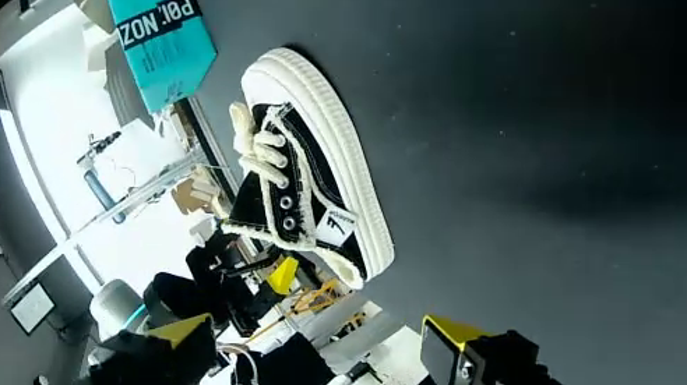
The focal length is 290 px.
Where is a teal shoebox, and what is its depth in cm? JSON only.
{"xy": [165, 41], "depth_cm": 38.4}
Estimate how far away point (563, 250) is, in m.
0.126
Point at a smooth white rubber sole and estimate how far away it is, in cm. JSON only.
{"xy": [305, 88], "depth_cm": 23.4}
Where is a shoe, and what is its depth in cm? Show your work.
Position in the image: (305, 200)
Endpoints: (238, 194), (362, 153)
Apparent span = √((362 - 238)² + (194 - 153)²) = 131 px
True span ≈ 12.0 cm
Depth = focal length × true span / apparent span = 290 × 12.0 / 131 = 26.6 cm
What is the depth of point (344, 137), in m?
0.248
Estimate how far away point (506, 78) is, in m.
0.114
